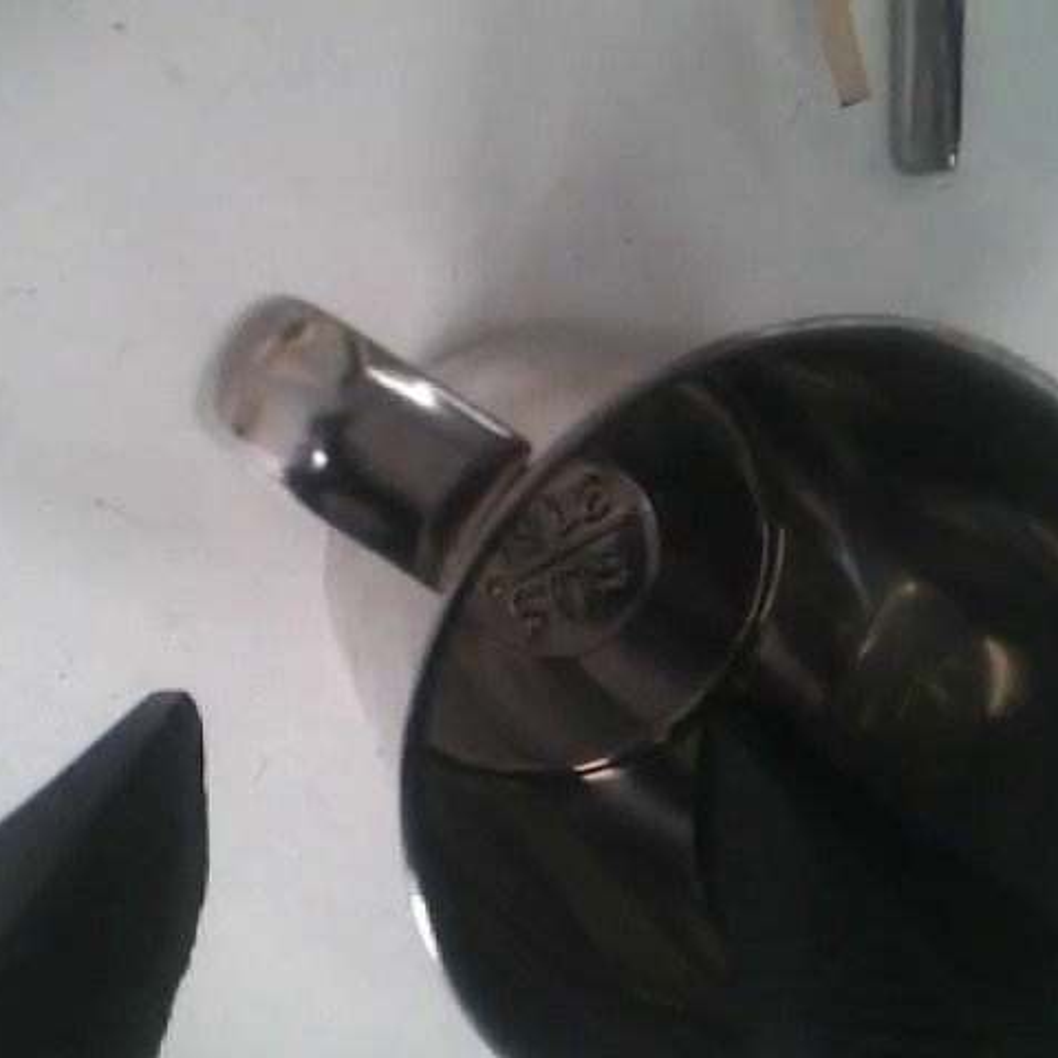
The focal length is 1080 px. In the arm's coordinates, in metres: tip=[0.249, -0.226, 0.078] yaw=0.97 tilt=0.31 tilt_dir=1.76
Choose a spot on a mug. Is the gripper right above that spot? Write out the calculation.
Mug: at (851, 523)
Where the gripper would land: (375, 634)
Gap right in the picture ≈ 0.069 m
Gap up in the picture ≈ 0.019 m
Picture right, in the arm's axes = (cos(yaw), sin(yaw)) = (cos(0.97), sin(0.97)) = (0.565, 0.825)
Picture up, in the arm's axes = (-sin(yaw), cos(yaw)) = (-0.825, 0.565)
Move = gap right × picture right + gap up × picture up = 0.069 × (0.565, 0.825) + 0.019 × (-0.825, 0.565) = (0.023, 0.068) m
Target = tip + move = (0.249, -0.226) + (0.023, 0.068) = (0.272, -0.158) m
Distance to move = √(0.023² + 0.068²) = 0.072 m
Lined up (within 0.02 m)? 0.072 ≥ 0.02, so no
